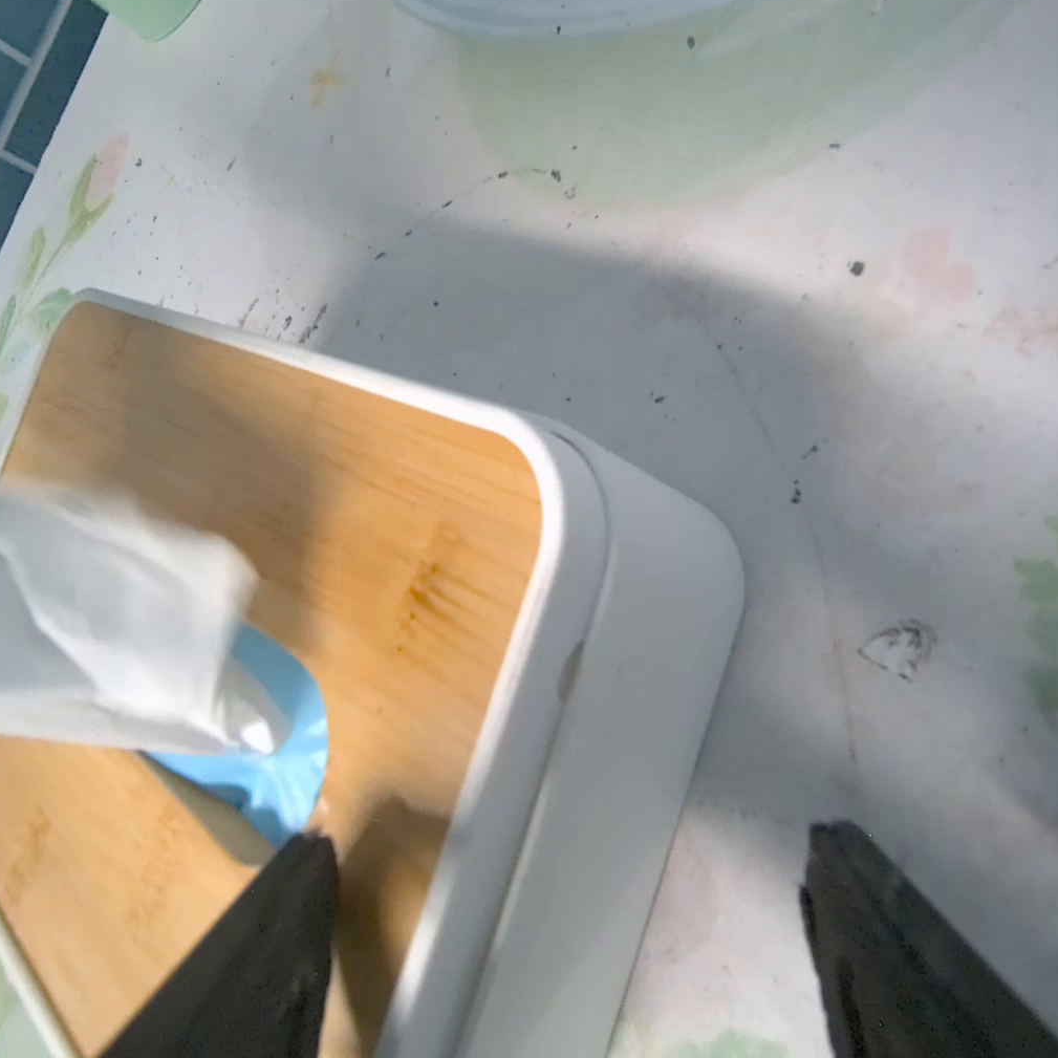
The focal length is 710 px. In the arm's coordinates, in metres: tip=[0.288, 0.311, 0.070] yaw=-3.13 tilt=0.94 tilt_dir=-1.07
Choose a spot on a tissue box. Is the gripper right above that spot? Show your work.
Tissue box: at (498, 592)
Going straight down, the gripper lands at: (558, 855)
Error right in the image ≈ 0.001 m
Error up in the image ≈ 0.031 m
Image right, in the arm's axes = (cos(yaw), sin(yaw)) = (cos(-3.13), sin(-3.13)) = (-1.000, -0.012)
Image up, in the arm's axes = (-sin(yaw), cos(yaw)) = (0.012, -1.000)
Move = error right × image right + error up × image up = 0.001 × (-1.000, -0.012) + 0.031 × (0.012, -1.000) = (-0.001, -0.031) m
New position = tip + move = (0.288, 0.311) + (-0.001, -0.031) = (0.287, 0.280) m
Distance to move = √((-0.001)² + (-0.031)²) = 0.031 m
Lined up (within 0.02 m)? 0.031 ≥ 0.02, so no
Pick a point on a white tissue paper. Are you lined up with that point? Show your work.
White tissue paper: at (37, 614)
Going straight down, the gripper lands at: (558, 855)
Error right in the image ≈ -0.065 m
Error up in the image ≈ 0.029 m
Image right, in the arm's axes = (cos(yaw), sin(yaw)) = (cos(-3.13), sin(-3.13)) = (-1.000, -0.012)
Image up, in the arm's axes = (-sin(yaw), cos(yaw)) = (0.012, -1.000)
Move = error right × image right + error up × image up = -0.065 × (-1.000, -0.012) + 0.029 × (0.012, -1.000) = (0.065, -0.028) m
New position = tip + move = (0.288, 0.311) + (0.065, -0.028) = (0.353, 0.283) m
Distance to move = √(0.065² + (-0.028)²) = 0.071 m
Lined up (within 0.02 m)? 0.071 ≥ 0.02, so no
